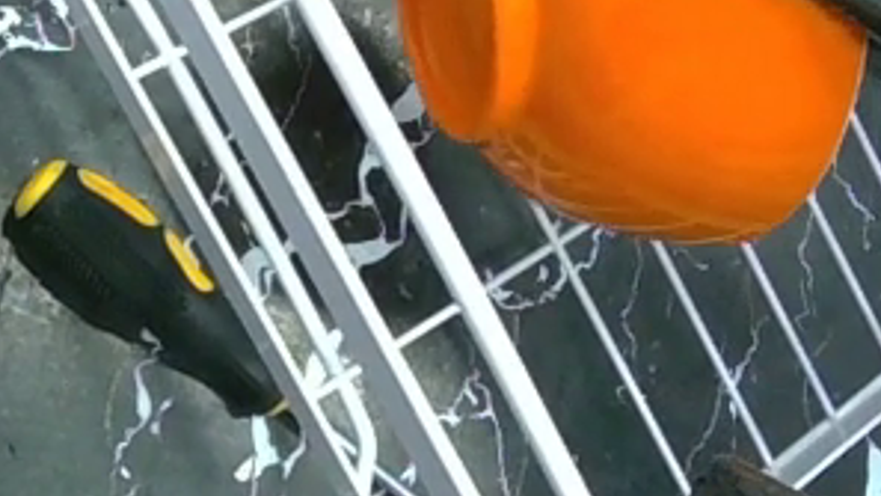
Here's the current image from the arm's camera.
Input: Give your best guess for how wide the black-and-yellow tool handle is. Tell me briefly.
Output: Roughly 2.9 cm.
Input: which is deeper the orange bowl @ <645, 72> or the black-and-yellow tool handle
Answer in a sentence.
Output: The black-and-yellow tool handle is more distant.
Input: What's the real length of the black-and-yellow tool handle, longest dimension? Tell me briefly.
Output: Roughly 8.6 cm.
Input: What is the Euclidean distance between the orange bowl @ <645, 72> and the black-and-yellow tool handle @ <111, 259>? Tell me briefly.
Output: Just about 13.9 cm.
